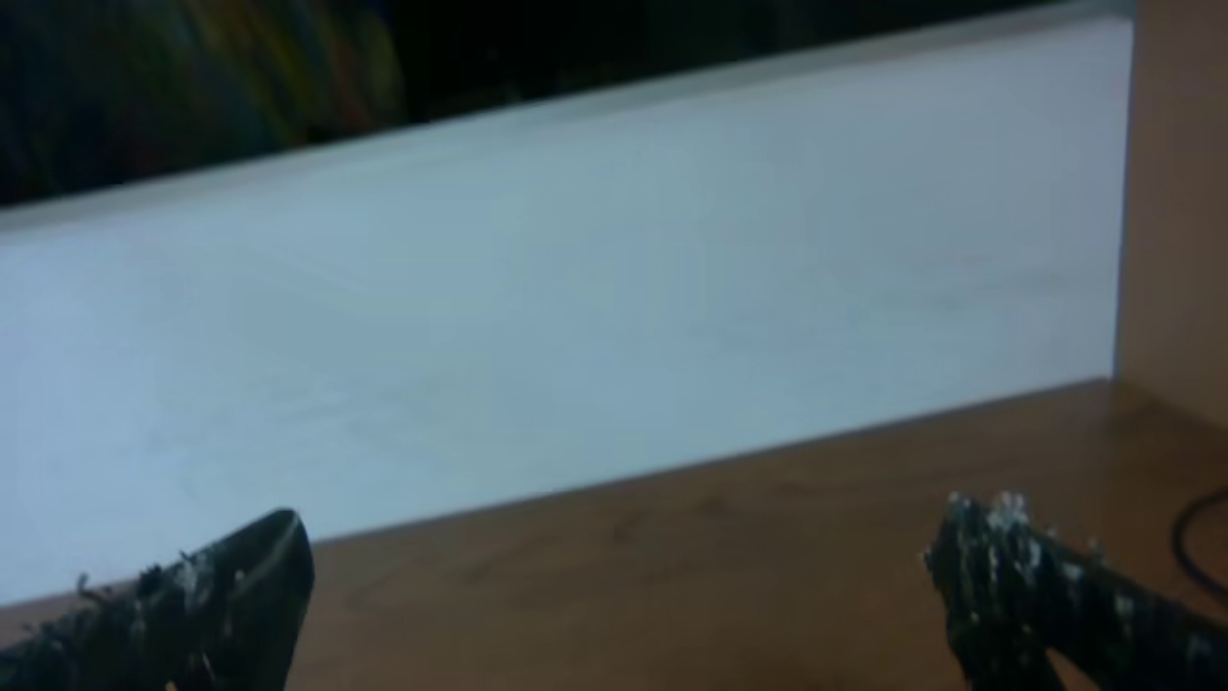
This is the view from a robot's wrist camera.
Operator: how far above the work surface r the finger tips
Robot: 301 mm
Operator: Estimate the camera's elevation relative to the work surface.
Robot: 367 mm
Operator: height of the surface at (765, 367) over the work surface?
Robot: 92 mm
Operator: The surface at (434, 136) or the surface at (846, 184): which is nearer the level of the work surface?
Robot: The surface at (846, 184)
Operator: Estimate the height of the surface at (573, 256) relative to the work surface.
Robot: 240 mm
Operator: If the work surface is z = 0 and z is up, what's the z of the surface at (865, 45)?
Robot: 373 mm
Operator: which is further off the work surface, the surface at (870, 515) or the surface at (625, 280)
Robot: The surface at (625, 280)
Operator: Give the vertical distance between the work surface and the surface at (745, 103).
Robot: 344 mm
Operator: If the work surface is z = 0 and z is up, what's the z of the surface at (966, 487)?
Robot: 0 mm
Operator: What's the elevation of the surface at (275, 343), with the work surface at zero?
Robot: 215 mm
